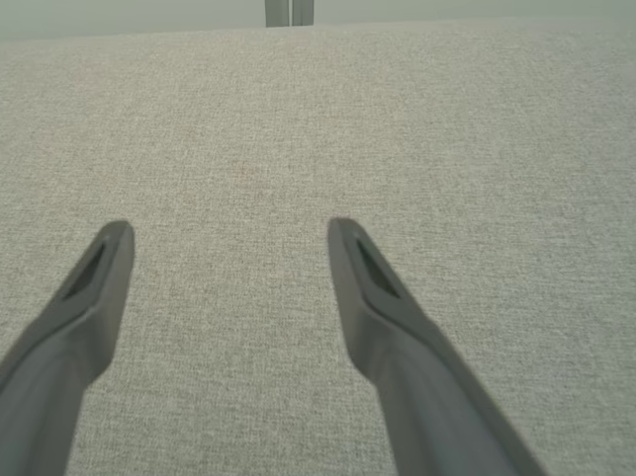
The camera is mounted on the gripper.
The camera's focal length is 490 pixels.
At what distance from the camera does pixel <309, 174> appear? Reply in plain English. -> The distance between the camera and pixel <309, 174> comes out to 28.5 centimeters.
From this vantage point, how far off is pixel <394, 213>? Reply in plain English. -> Pixel <394, 213> has a depth from the camera of 26.8 centimeters.
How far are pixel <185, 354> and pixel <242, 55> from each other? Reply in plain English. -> Straight-line distance, pixel <185, 354> to pixel <242, 55>: 27.1 centimeters.
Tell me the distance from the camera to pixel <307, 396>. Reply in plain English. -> The camera depth at pixel <307, 396> is 20.7 centimeters.
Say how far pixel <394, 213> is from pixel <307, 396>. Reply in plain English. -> Measured in 3D, the distance from pixel <394, 213> to pixel <307, 396> is 10.8 centimeters.
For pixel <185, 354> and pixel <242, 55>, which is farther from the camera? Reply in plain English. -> Between pixel <185, 354> and pixel <242, 55>, the greater distance from the camera belongs to pixel <242, 55>.
